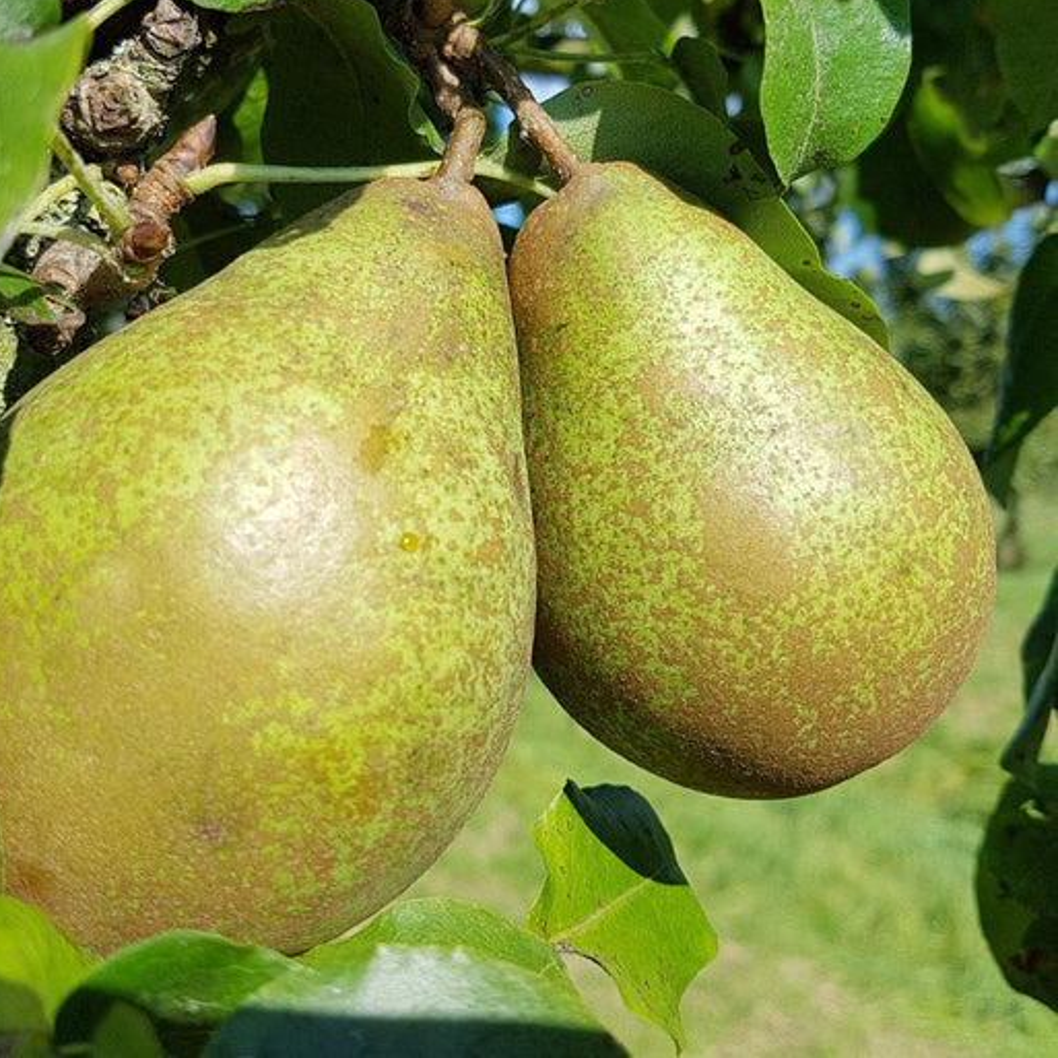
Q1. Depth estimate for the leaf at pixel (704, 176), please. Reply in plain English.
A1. Depth: 33.9 cm.

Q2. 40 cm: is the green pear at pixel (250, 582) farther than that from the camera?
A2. Nope

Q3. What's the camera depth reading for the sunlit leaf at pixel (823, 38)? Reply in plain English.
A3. Close to 33.1 cm.

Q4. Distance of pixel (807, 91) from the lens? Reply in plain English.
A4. Estimated at 32.5 cm.

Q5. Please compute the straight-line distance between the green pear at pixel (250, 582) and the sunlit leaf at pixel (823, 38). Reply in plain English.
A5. approx 12.2 cm

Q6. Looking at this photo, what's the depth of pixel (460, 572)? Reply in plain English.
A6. Close to 28.2 cm.

